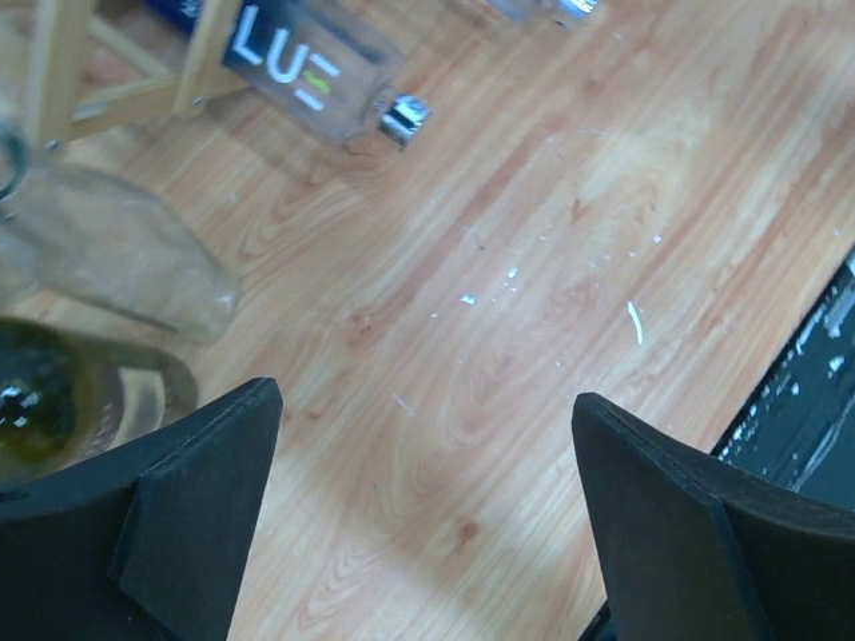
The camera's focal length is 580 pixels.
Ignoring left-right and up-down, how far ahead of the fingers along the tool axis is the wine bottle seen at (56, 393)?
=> 1.6 inches
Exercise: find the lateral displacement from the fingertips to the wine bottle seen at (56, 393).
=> 5.8 inches left
